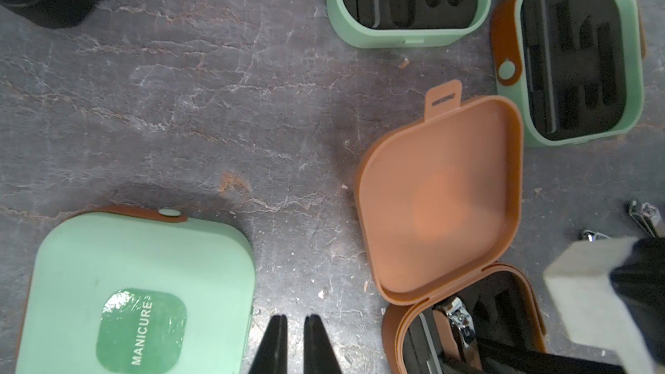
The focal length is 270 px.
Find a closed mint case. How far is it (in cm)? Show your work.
Position in the image: (136, 313)
Edges: (26, 309), (245, 343)
Size in the image = √((245 − 26)² + (343 − 309)²) = 222 px
Actual size ≈ 10.5 cm
Distance from the camera = focal length × actual size ÷ size in the image = 270 × 10.5 ÷ 222 = 12.8 cm
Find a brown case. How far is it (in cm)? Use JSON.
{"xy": [394, 333], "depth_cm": 17.8}
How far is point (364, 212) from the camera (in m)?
0.154
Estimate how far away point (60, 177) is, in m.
0.155
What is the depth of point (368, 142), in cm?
18.5
